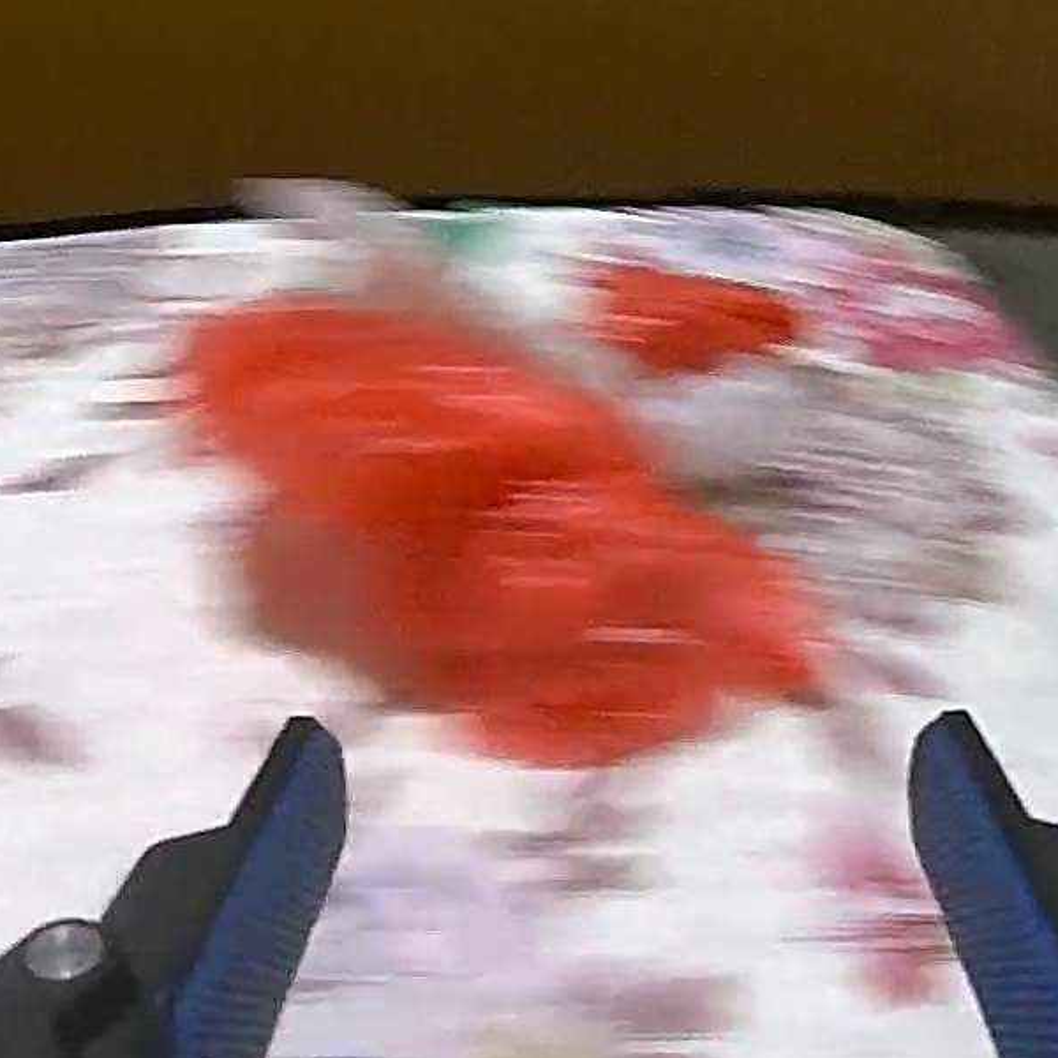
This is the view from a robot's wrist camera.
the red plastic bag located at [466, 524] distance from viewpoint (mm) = 248
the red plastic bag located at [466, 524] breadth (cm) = 8.9
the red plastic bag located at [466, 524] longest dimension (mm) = 162
